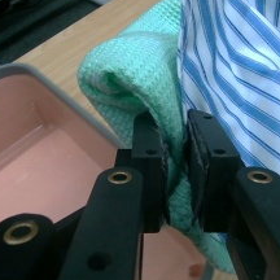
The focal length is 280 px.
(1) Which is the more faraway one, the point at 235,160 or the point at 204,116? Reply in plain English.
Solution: The point at 204,116, I'd say.
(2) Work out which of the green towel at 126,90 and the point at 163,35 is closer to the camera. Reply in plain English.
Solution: Looks like the green towel at 126,90.
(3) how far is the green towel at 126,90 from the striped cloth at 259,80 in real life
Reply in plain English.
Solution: It comes to 0.058 metres.
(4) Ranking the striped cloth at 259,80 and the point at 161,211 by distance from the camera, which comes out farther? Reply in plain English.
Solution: It would be the striped cloth at 259,80.
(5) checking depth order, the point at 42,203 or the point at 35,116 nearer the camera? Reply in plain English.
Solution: The point at 42,203 is closer to the camera.
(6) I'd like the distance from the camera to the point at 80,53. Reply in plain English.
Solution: Looks like 0.424 metres.
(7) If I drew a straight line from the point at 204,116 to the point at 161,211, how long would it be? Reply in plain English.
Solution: Close to 0.039 metres.
